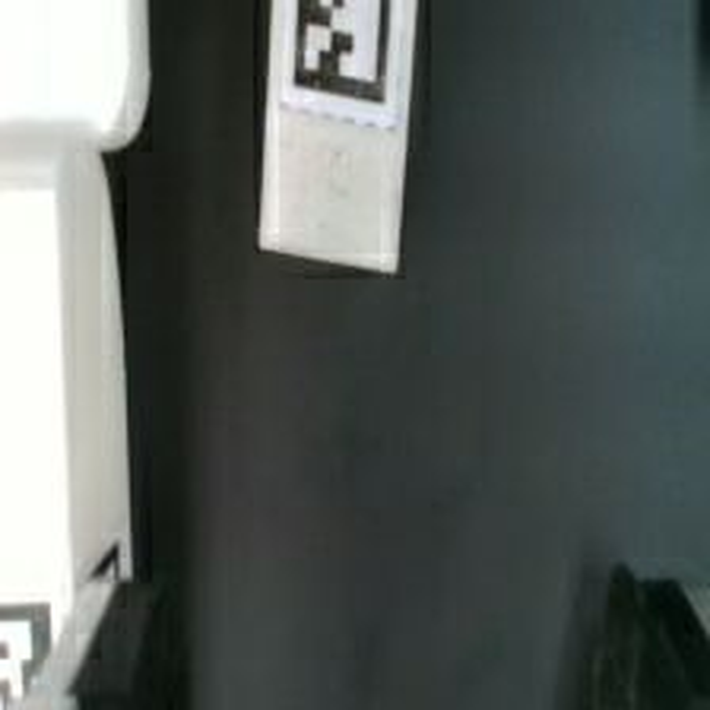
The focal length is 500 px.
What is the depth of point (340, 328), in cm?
14.0
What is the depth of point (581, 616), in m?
0.147
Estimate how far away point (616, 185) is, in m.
0.139
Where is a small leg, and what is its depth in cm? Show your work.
Pixel: (340, 144)
Edges: (263, 128), (406, 136)
Size in pixels = sqrt((406 - 263)^2 + (136 - 128)^2) = 143 px
True size: about 3.1 cm
Depth = focal length * true size / size in pixels = 500 * 3.1 / 143 = 10.8 cm
